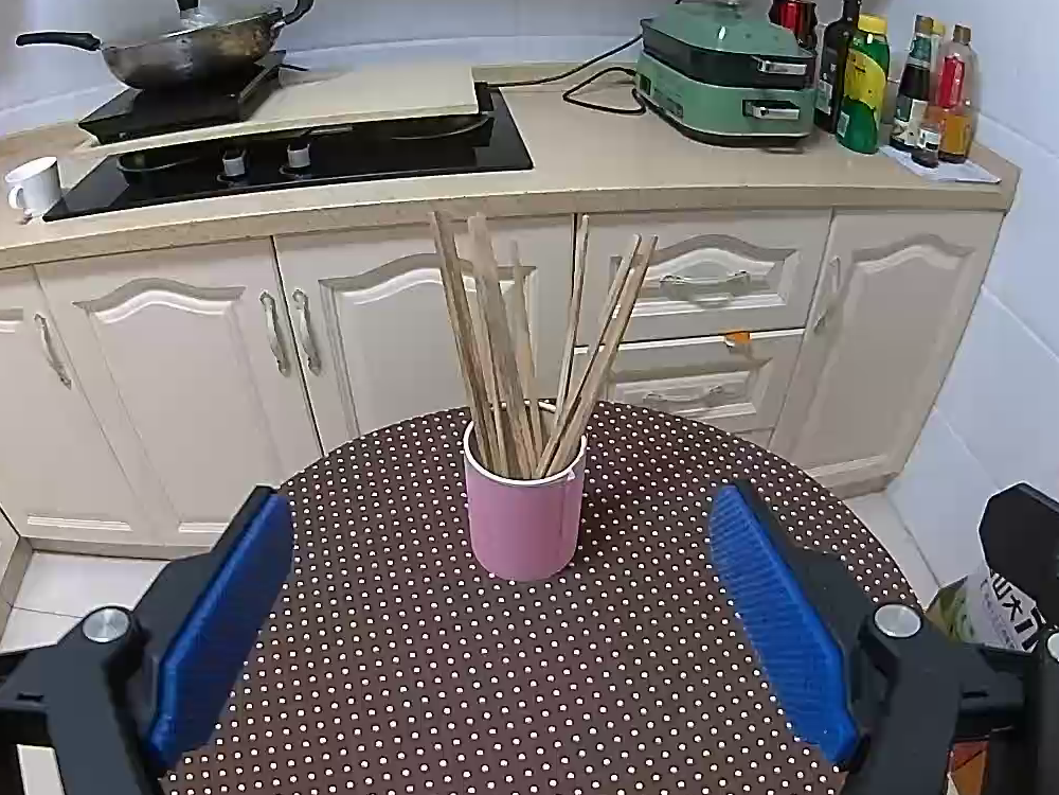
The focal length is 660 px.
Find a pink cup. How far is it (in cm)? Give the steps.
Pixel: (524, 524)
Endpoints: (468, 500), (580, 511)
Apparent size = sqrt((580 - 468)^2 + (511 - 500)^2) = 113 px
Actual size: about 7.5 cm
Distance = focal length * actual size / apparent size = 660 * 7.5 / 113 = 43.8 cm
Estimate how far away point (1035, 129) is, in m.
0.81
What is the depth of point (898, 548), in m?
1.21
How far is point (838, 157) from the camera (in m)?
0.96
